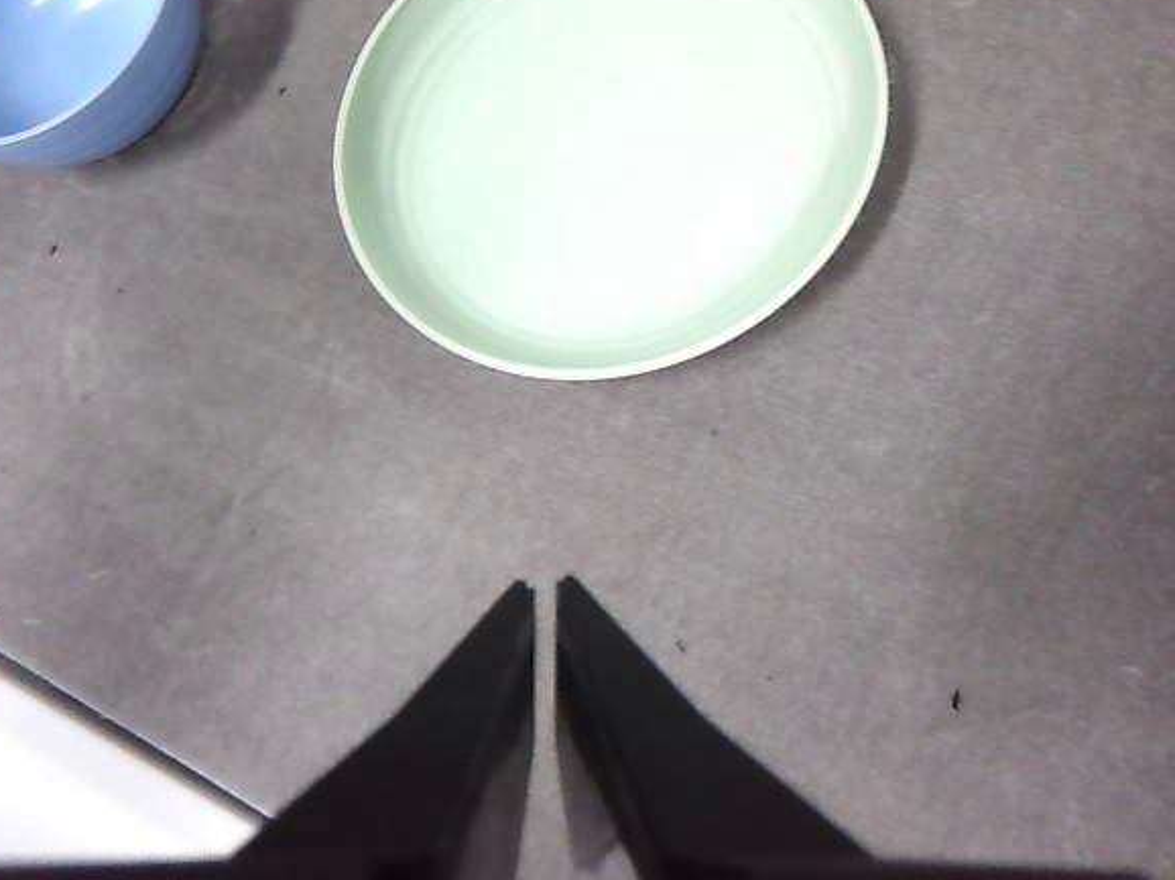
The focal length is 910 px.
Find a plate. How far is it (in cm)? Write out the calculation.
Location: (610, 133)
Opposite edges: (336, 143), (883, 143)
Size in the image = 883 − 336 = 547 px
Physical size ≈ 20.5 cm
Distance from the camera = focal length × physical size ÷ size in the image = 910 × 20.5 ÷ 547 = 34.1 cm
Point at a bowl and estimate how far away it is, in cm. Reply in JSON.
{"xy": [47, 27], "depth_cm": 43.2}
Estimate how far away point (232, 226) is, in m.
0.388
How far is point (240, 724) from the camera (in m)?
0.324
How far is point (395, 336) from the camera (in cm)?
35.6
